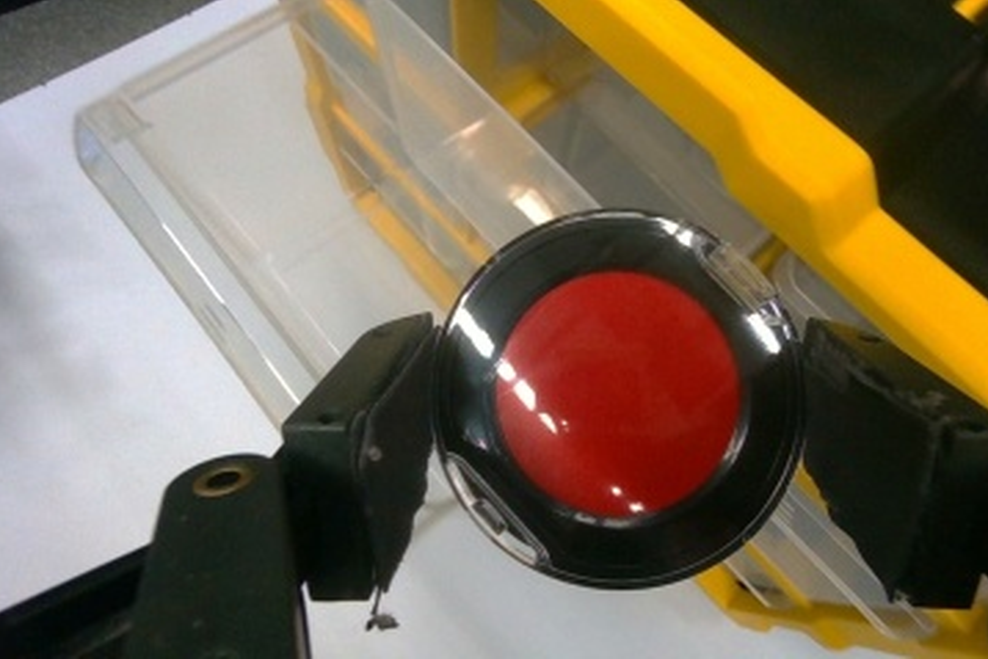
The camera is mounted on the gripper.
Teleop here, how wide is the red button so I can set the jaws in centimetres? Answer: about 3.5 cm
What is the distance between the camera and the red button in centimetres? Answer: about 8.5 cm
